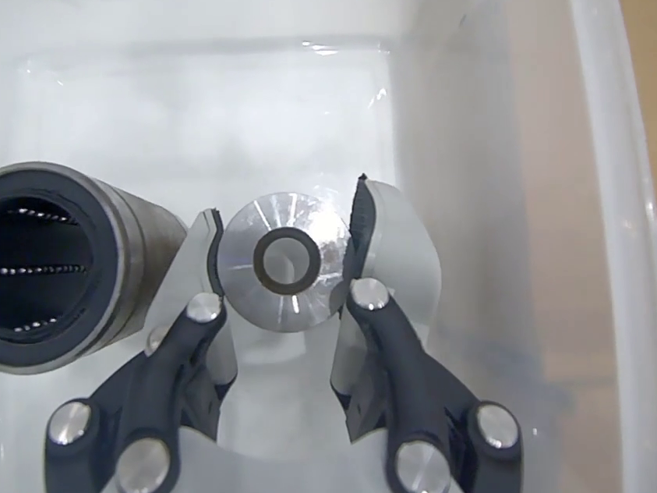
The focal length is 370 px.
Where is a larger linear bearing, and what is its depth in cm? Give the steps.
Location: (125, 250)
Edges: (0, 371), (85, 175)
Size in pixels = √((85 − 0)² + (371 − 175)²) = 214 px
Actual size ≈ 4.9 cm
Distance from the camera = focal length × actual size / size in pixels = 370 × 4.9 / 214 = 8.5 cm
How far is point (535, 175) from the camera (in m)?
0.086
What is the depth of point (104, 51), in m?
0.167
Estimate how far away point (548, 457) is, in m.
0.080
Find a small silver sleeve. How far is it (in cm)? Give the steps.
Location: (317, 240)
Edges: (276, 332), (287, 192)
Size in pixels = √((287 − 276)² + (332 − 192)²) = 140 px
Actual size ≈ 4.0 cm
Distance from the camera = focal length × actual size / size in pixels = 370 × 4.0 / 140 = 10.6 cm
